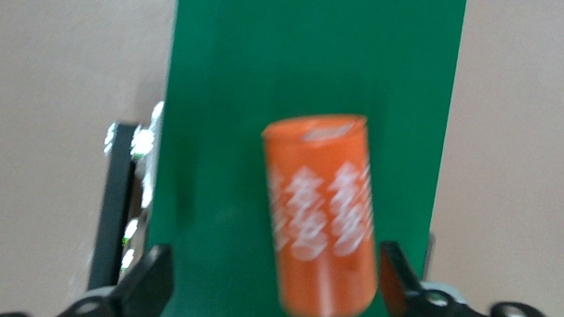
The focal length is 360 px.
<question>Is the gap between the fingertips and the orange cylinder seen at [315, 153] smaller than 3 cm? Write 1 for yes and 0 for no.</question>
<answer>0</answer>
